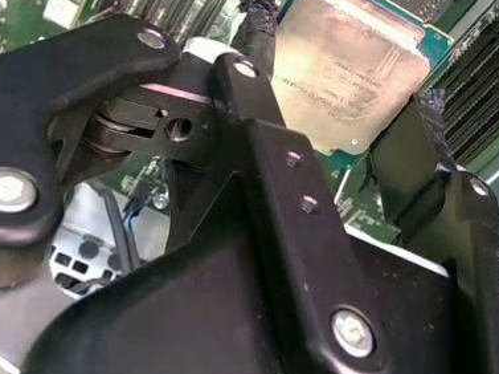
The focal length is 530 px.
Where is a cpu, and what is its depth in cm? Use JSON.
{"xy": [352, 72], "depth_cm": 14.4}
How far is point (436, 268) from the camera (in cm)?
9.3
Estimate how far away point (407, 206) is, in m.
0.13
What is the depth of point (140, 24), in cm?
10.8
